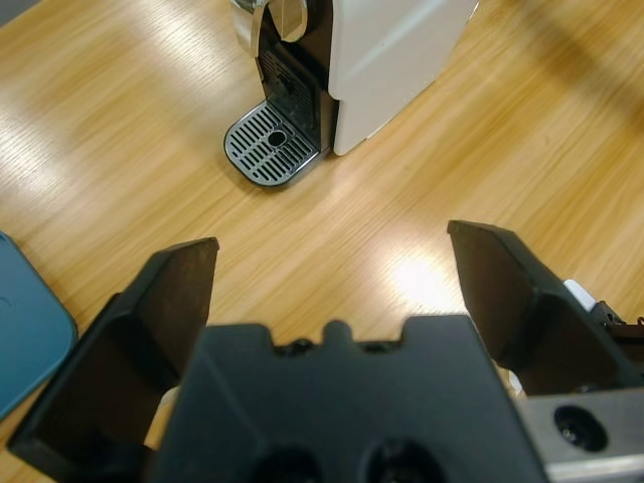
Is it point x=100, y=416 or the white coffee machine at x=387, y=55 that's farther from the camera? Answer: I think the white coffee machine at x=387, y=55.
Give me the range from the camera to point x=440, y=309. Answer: Around 32.0 centimetres.
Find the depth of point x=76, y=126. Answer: 32.5 centimetres.
